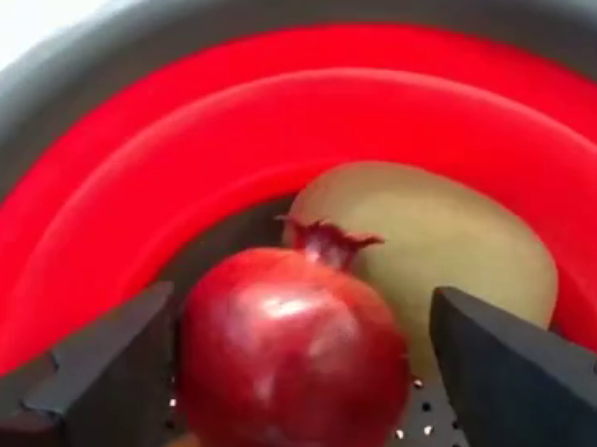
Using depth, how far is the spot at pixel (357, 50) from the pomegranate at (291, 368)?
About 7.7 centimetres
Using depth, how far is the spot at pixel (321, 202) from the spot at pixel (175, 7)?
About 5.6 centimetres
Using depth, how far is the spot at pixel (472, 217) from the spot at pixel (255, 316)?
About 6.2 centimetres
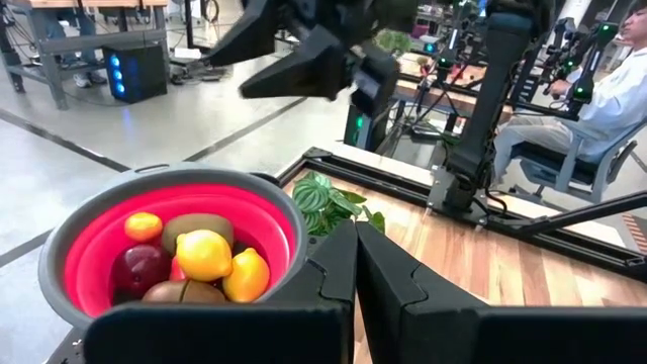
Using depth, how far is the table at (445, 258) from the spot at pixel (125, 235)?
About 51.6 centimetres
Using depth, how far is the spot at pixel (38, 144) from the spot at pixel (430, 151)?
About 294.2 centimetres
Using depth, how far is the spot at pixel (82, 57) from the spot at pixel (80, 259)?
About 366.9 centimetres
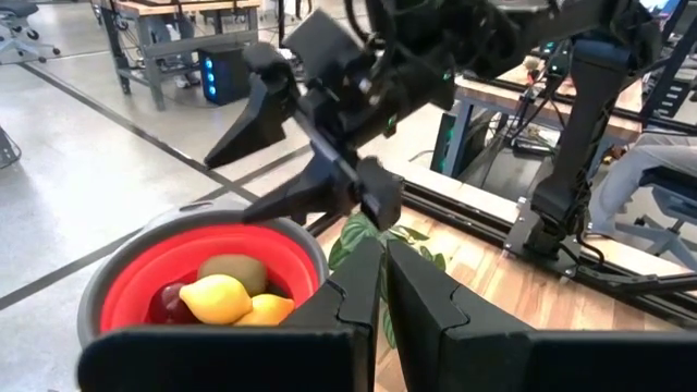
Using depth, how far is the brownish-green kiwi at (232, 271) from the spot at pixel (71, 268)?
About 176.4 centimetres
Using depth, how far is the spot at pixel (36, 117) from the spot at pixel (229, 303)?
About 361.1 centimetres
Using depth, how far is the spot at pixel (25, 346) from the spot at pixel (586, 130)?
About 187.5 centimetres
